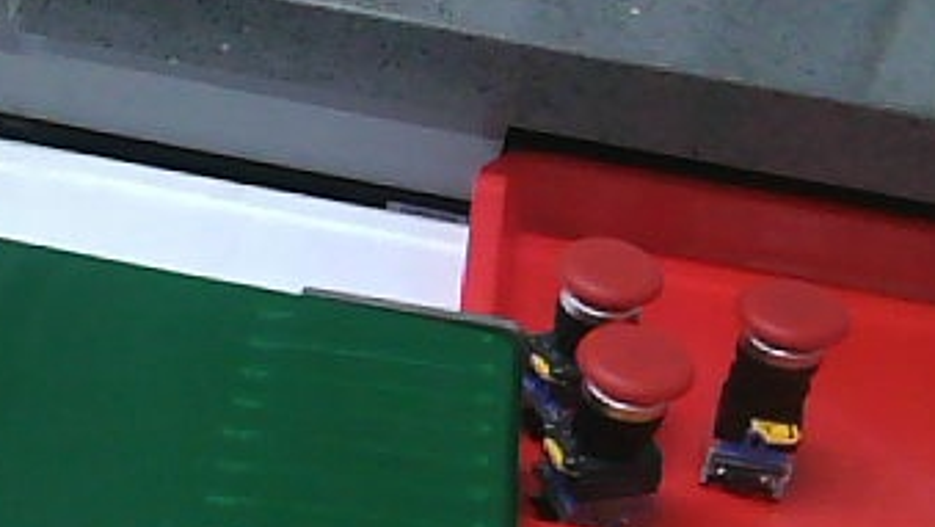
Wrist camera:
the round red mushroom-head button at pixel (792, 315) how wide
Looks like 35 mm.
